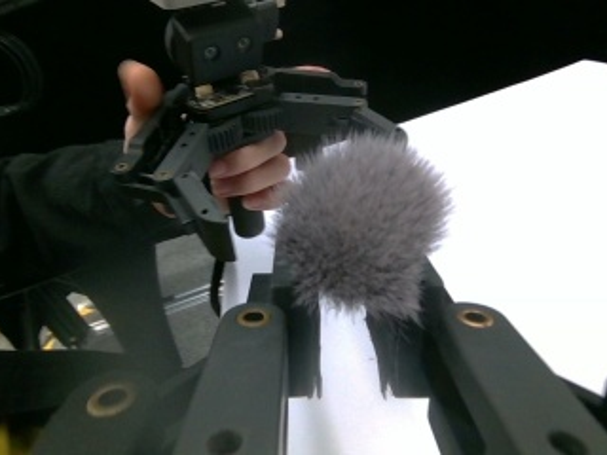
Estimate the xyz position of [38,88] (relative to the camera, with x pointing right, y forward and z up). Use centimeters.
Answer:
(-70.2, 108.2, 37.0)

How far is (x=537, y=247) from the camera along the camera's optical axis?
298 millimetres

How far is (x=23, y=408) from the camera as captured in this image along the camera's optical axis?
31.8 cm

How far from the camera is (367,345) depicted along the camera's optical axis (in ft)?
0.896

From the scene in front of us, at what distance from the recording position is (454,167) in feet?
1.371

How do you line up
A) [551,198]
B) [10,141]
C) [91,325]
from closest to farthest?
[551,198] < [10,141] < [91,325]

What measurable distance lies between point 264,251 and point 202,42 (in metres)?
0.219

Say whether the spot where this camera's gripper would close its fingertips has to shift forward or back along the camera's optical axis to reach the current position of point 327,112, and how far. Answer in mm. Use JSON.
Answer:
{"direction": "forward", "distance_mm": 109}

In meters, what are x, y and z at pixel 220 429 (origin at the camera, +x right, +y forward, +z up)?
(-0.010, 0.049, -0.024)

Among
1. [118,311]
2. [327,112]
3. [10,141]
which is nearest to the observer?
[327,112]

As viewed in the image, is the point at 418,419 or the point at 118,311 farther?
the point at 118,311

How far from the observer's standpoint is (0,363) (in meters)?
0.309

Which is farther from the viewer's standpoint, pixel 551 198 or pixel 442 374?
pixel 551 198

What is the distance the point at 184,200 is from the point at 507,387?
0.144m

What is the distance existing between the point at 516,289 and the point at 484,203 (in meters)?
0.105

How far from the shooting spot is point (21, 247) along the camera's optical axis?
14.77 inches

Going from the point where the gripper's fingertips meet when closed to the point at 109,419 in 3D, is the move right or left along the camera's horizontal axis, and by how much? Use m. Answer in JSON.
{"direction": "left", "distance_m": 0.033}

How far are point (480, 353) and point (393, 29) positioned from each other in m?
0.825

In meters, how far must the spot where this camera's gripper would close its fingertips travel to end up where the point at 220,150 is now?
0.141

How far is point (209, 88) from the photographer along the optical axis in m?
0.236

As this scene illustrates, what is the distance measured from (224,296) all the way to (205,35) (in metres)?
0.219

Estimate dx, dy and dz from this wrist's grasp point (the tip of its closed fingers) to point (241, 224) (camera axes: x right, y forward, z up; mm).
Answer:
(-53, 186, 8)

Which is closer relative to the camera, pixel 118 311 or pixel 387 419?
pixel 387 419

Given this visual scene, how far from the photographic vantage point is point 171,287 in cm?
161.3

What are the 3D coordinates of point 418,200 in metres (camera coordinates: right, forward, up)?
(0.021, 0.074, 0.005)

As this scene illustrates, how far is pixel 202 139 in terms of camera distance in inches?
8.42
